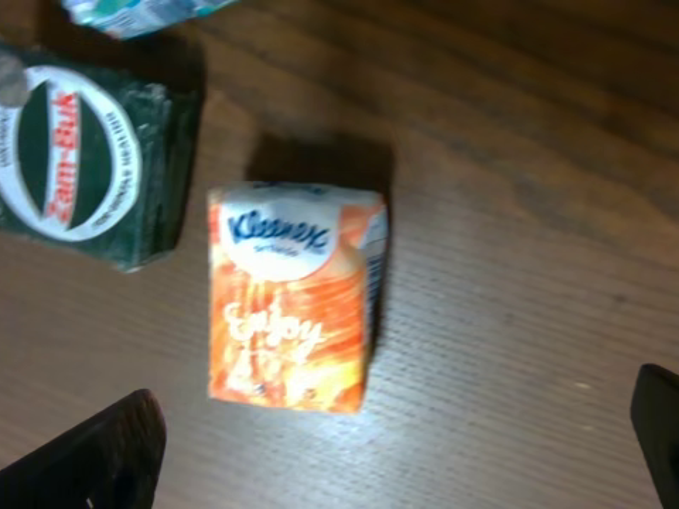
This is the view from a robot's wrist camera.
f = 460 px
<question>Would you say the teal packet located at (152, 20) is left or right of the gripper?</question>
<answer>left</answer>
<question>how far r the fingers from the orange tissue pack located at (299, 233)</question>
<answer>0.063 m</answer>
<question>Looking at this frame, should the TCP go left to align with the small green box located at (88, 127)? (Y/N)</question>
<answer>Y</answer>
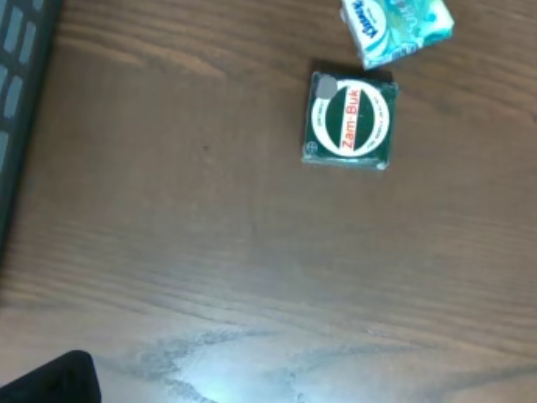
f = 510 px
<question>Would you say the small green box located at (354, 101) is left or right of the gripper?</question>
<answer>right</answer>
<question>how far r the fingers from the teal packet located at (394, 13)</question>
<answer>0.315 m</answer>
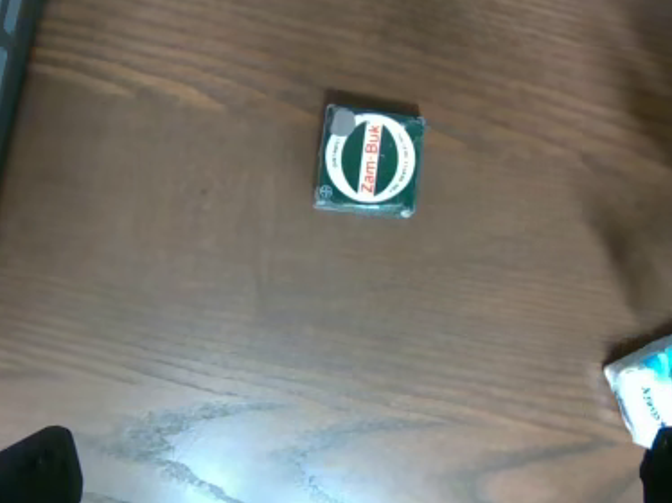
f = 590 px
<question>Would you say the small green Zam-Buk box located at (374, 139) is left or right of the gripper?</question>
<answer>right</answer>
